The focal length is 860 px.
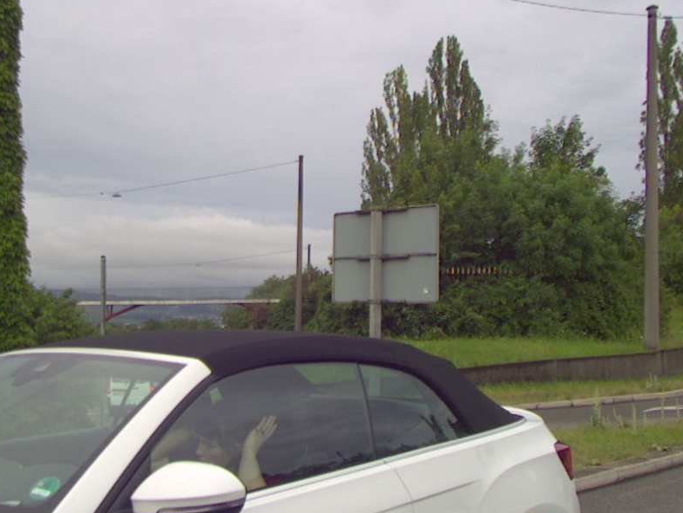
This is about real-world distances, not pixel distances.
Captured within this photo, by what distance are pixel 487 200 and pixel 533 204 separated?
1721mm

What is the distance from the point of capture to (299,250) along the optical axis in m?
43.1

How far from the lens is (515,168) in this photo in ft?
124

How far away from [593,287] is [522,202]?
421 centimetres

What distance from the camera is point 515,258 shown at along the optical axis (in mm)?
34418

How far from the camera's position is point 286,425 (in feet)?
13.3

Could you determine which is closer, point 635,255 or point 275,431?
point 275,431

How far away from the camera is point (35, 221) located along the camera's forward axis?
14.1m

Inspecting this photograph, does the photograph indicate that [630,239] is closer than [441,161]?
Yes

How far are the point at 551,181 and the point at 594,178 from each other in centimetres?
194

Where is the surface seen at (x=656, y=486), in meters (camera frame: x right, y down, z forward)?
(3.23, 2.32, 9.36)

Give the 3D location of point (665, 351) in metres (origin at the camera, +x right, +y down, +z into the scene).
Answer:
(10.30, 3.03, 29.54)

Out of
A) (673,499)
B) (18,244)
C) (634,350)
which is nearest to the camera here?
(673,499)

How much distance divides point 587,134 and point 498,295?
1071cm

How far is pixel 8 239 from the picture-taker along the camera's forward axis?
13670mm

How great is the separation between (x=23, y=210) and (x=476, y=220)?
23.2m

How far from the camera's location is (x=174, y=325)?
3.38 metres

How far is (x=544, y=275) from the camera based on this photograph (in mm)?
35077

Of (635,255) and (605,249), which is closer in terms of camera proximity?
(605,249)

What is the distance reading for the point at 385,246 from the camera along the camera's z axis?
14.5 metres

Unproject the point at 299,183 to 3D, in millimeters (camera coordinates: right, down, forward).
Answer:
(-2162, -3474, 43317)

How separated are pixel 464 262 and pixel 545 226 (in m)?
3.36

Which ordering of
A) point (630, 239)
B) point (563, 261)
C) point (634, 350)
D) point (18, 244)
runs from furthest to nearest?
1. point (630, 239)
2. point (563, 261)
3. point (634, 350)
4. point (18, 244)
